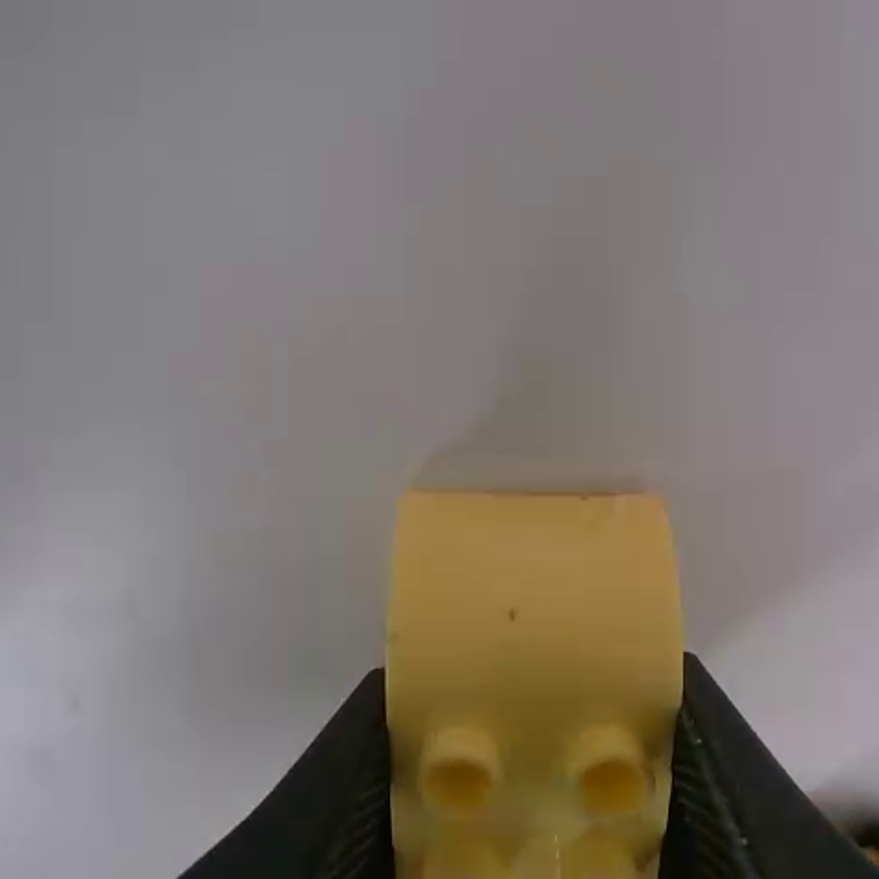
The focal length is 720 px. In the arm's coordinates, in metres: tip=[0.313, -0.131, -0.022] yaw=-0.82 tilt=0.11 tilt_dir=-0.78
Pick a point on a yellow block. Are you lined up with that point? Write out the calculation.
Yellow block: pixel (533, 596)
Where the gripper would land: (512, 705)
Error right in the picture ≈ 0.002 m
Error up in the picture ≈ 0.023 m
Picture right, in the arm's axes = (cos(yaw), sin(yaw)) = (cos(-0.82), sin(-0.82)) = (0.682, -0.731)
Picture up, in the arm's axes = (-sin(yaw), cos(yaw)) = (0.731, 0.682)
Move = error right · picture right + error up · picture up = 0.002 · (0.682, -0.731) + 0.023 · (0.731, 0.682) = (0.018, 0.014) m
Goal = tip + move = (0.313, -0.131) + (0.018, 0.014) = (0.331, -0.117) m
Length of the move = √(0.018² + 0.014²) = 0.023 m
Lined up (within 0.02 m)? 0.023 ≥ 0.02, so no
